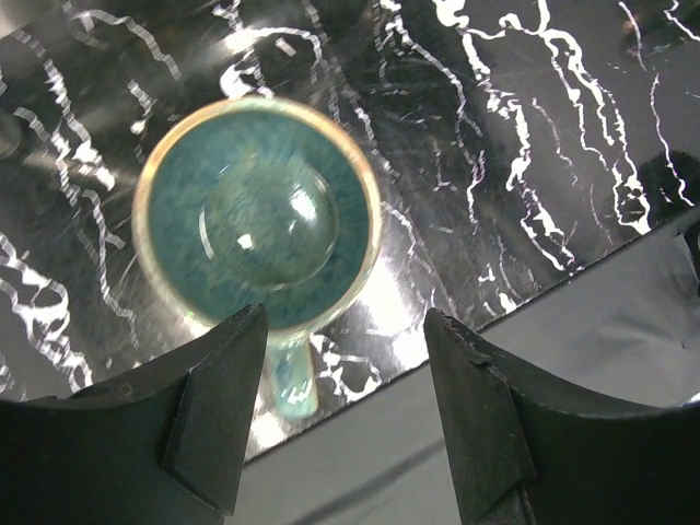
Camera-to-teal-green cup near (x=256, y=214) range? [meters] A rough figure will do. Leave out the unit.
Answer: 0.24
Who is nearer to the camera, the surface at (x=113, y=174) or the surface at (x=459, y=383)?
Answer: surface at (x=459, y=383)
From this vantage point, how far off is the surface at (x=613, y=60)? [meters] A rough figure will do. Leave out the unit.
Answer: 0.26
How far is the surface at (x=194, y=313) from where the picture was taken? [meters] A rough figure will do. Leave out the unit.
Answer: 0.16
